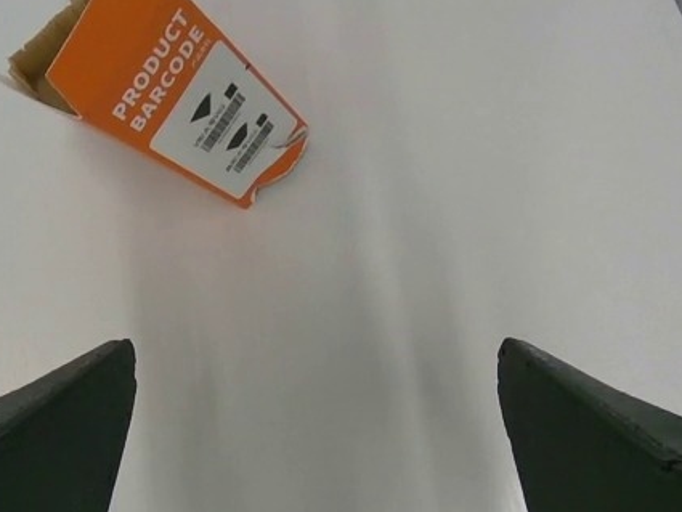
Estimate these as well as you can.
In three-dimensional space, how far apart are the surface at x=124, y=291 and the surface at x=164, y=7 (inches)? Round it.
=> 6 inches.
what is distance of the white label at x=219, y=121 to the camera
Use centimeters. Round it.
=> 25 centimeters.
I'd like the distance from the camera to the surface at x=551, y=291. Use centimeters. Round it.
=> 27 centimeters.
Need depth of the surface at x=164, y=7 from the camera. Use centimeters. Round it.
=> 20 centimeters.
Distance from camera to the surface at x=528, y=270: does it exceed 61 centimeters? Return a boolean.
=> False
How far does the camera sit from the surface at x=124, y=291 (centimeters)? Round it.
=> 31 centimeters.
